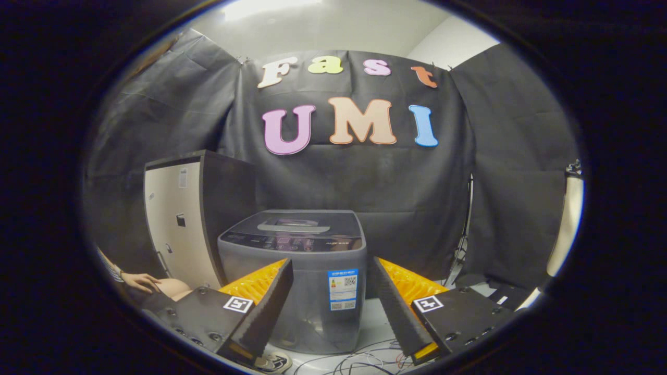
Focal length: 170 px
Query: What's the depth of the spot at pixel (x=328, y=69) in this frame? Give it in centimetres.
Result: 78.2
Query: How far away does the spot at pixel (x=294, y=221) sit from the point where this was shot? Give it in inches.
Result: 20.0
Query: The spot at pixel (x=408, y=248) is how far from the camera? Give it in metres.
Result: 0.807
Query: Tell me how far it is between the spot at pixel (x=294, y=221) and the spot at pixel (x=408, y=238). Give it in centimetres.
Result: 60.3
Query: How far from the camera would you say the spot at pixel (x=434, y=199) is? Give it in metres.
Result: 0.789
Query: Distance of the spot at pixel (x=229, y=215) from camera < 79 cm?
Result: yes
